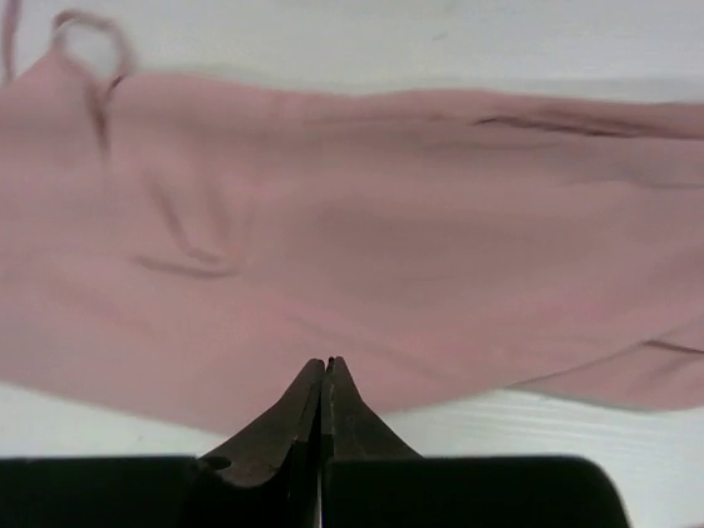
How much reach is still needed along the approach axis to get level with the spot at pixel column 124, row 50?
=> Approx. 285 millimeters.
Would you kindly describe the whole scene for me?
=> A piece of pink fabric, possibly a garment, lies across a pale surface, with some folds and creases in it. A thin strap-like loop sticks up at the upper left. The tips of a gripper point into view from the bottom edge.
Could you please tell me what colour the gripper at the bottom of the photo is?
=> Black or very dark grey
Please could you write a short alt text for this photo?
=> Pink fabric with a thin strap-like loop lying on a pale surface in front of a gripper.
Is the spot at pixel column 124, row 50 located on the left relative to the gripper in this image? True or false?
=> true
